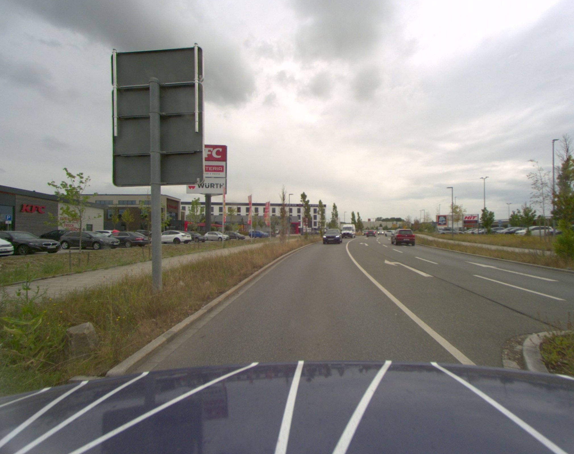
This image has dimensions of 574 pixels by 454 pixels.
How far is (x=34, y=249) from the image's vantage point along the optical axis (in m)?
16.2

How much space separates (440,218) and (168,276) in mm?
59902

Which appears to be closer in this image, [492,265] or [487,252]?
[492,265]

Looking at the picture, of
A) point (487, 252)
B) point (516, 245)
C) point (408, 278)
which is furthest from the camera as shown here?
point (516, 245)

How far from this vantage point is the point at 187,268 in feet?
31.9

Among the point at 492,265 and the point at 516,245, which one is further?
the point at 516,245

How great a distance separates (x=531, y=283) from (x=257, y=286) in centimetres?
849

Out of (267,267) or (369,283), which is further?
(267,267)

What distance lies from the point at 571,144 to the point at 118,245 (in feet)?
93.6

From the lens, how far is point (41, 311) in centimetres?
490

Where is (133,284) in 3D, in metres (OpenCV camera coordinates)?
(-4.09, 1.53, 7.18)

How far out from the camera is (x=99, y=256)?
62.0 ft

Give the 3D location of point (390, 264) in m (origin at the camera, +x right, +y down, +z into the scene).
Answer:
(4.81, 1.73, 11.61)

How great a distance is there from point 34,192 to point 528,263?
1941 inches

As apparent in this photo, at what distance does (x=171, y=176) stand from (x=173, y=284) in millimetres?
3225

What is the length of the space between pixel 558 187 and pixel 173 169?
14.8 metres

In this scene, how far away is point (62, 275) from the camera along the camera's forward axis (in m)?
9.19

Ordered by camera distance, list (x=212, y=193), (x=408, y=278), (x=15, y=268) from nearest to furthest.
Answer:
(x=408, y=278) → (x=15, y=268) → (x=212, y=193)

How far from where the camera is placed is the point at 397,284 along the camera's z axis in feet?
24.4

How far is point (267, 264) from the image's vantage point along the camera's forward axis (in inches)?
462

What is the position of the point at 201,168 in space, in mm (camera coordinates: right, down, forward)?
(-2118, -1463, 6655)

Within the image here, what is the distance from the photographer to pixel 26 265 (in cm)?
1445

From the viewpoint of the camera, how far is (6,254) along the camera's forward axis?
14879mm
